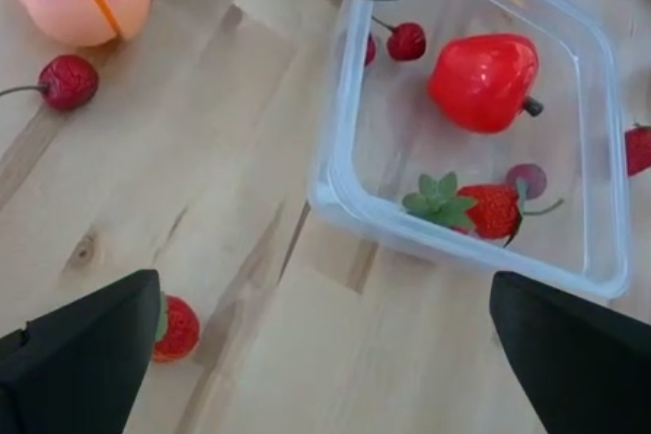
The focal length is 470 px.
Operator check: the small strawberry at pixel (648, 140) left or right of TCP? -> right
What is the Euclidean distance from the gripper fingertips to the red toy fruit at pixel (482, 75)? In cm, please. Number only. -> 20.3
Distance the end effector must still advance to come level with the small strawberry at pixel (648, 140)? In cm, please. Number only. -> 24.4
